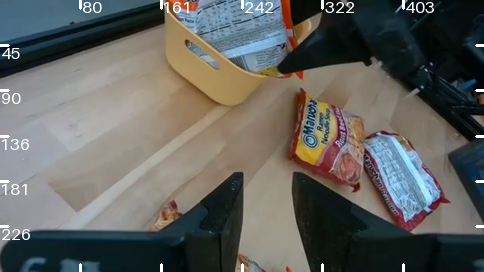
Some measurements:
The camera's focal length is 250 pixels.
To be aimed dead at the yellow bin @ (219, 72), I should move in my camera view up.
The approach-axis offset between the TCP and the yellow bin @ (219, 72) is 18.2cm.
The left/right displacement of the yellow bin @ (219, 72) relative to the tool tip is 3.8cm left.
